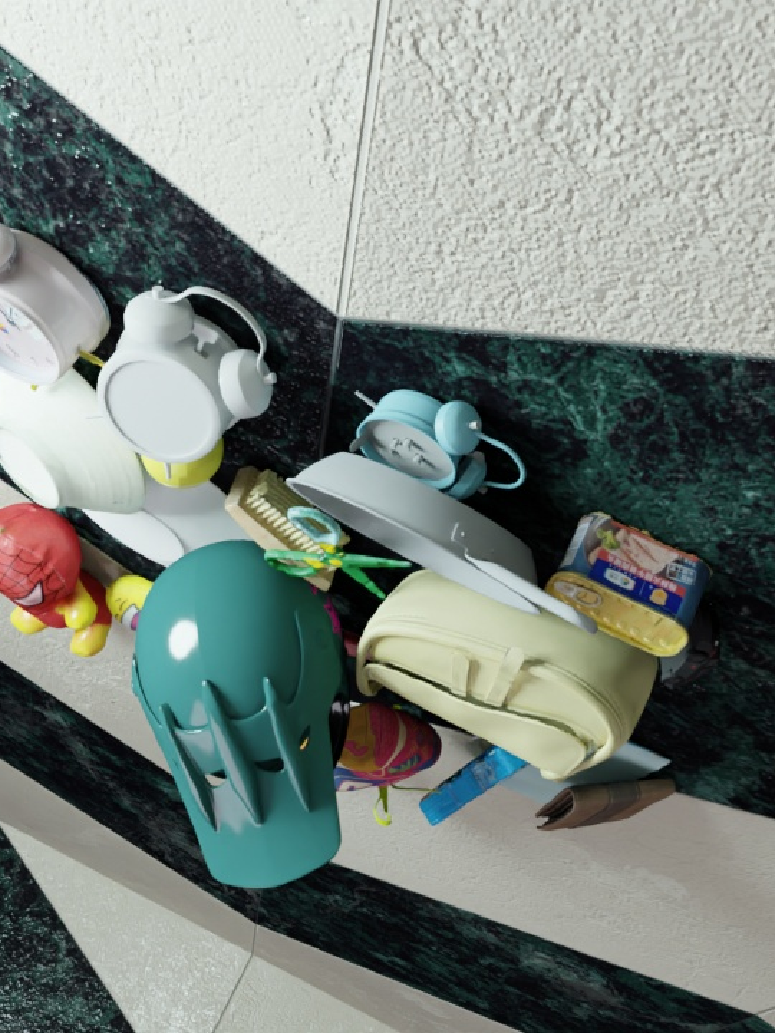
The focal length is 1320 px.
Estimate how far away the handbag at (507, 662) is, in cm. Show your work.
Edge pixels: (376, 609), (634, 730)
Actual size across the line of sight ≈ 22.8 cm
Size in pixels = √((634 − 376)² + (730 − 609)²) = 285 px
Depth = focal length × actual size / size in pixels = 1320 × 22.8 / 285 = 105.6 cm
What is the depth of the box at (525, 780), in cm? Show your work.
Edge pixels: (422, 797), (671, 791)
Actual size across the line of sight ≈ 23.8 cm
Size in pixels = √((671 − 422)² + (797 − 791)²) = 249 px
Depth = focal length × actual size / size in pixels = 1320 × 23.8 / 249 = 126.2 cm
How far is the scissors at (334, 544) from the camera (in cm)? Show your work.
Edge pixels: (291, 506), (405, 569)
Actual size across the line of sight ≈ 10.2 cm
Size in pixels = √((405 − 291)² + (569 − 506)²) = 130 px
Depth = focal length × actual size / size in pixels = 1320 × 10.2 / 130 = 103.6 cm
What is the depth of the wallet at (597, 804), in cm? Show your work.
Edge pixels: (536, 813), (673, 793)
Actual size across the line of sight ≈ 12.9 cm
Size in pixels = √((673 − 536)² + (813 − 793)²) = 138 px
Depth = focal length × actual size / size in pixels = 1320 × 12.9 / 138 = 123.4 cm
